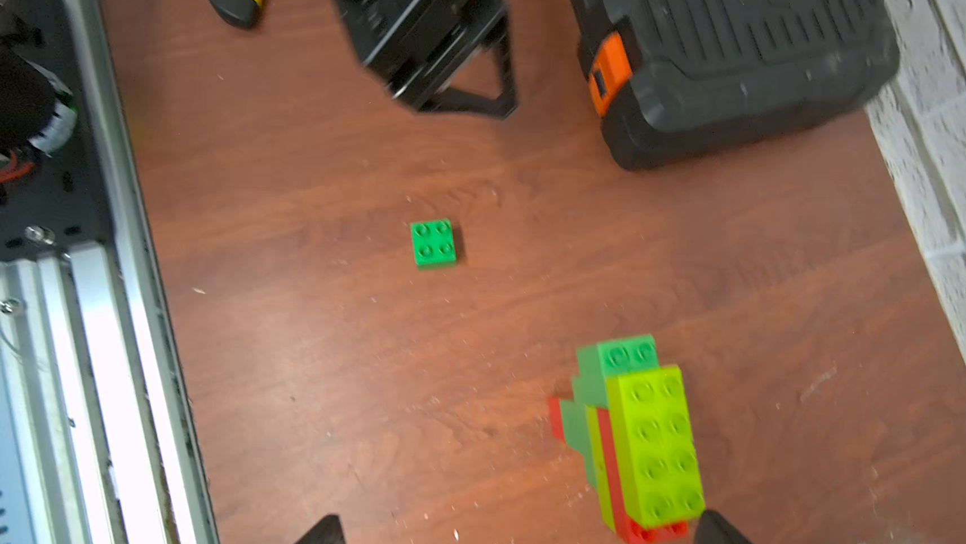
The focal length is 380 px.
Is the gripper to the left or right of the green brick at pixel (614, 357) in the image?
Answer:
left
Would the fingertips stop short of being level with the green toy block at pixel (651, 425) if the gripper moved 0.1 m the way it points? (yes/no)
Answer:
No.
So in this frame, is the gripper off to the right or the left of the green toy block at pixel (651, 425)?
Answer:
left
